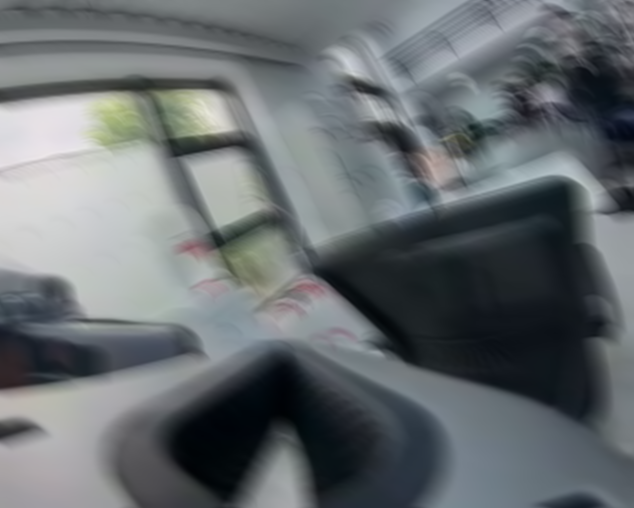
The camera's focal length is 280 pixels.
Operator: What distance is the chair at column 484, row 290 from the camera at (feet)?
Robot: ~1.4 feet
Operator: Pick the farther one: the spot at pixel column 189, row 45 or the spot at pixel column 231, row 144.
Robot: the spot at pixel column 231, row 144
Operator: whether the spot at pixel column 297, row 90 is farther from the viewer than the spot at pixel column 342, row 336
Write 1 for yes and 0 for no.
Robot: 1
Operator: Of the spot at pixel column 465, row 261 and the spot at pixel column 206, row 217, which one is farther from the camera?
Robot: the spot at pixel column 206, row 217
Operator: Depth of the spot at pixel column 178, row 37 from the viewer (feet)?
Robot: ~5.3 feet
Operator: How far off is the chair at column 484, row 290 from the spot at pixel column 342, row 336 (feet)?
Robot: ~4.8 feet
